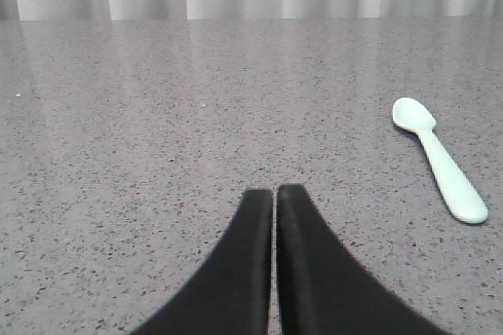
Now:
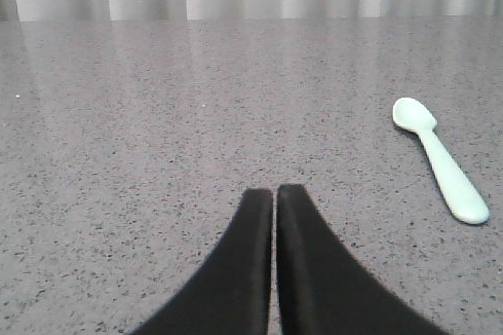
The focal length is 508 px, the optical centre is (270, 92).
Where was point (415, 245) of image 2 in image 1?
[414, 244]
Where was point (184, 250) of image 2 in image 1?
[184, 248]
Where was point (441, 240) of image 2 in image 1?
[441, 240]
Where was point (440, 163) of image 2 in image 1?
[440, 163]
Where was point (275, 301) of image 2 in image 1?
[275, 300]
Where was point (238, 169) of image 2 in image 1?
[238, 168]
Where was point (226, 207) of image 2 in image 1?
[226, 206]
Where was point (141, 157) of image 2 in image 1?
[141, 156]
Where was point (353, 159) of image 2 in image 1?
[353, 159]
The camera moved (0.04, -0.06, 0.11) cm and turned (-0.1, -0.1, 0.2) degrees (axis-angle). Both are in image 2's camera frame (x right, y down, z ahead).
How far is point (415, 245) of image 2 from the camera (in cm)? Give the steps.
In image 1: (414, 244)
Lens distortion: small
Corrected for the turn = (414, 244) rotated by (0.1, 0.1, -0.2) degrees = (415, 243)
Disparity in y = 243 − 245 = -2 px, too small to triangulate
Depth ≈ 28.6 cm
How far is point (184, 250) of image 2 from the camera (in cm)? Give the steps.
In image 1: (184, 248)
Lens distortion: small
Corrected for the turn = (184, 248) rotated by (0.1, 0.1, -0.2) degrees = (186, 247)
Disparity in y = 247 − 250 = -3 px, too small to triangulate
Depth ≈ 28.6 cm
